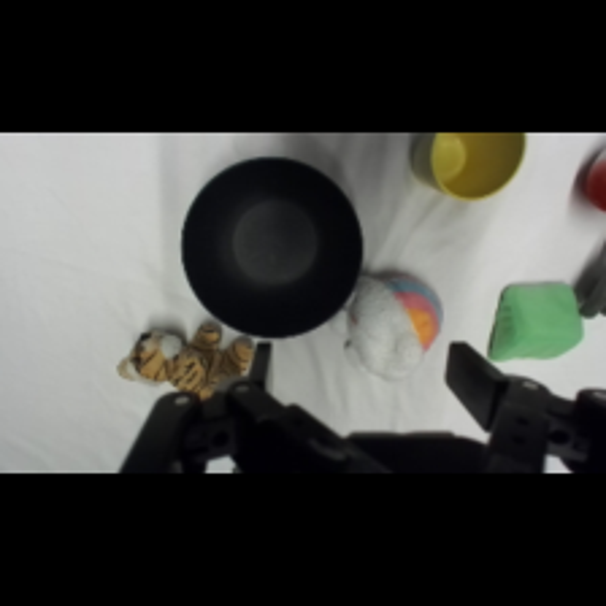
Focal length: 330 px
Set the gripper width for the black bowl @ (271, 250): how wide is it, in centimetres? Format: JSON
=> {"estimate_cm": 17.7}
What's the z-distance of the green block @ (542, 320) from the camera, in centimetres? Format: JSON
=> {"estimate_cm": 38.0}
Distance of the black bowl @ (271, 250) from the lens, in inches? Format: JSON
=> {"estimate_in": 14.8}
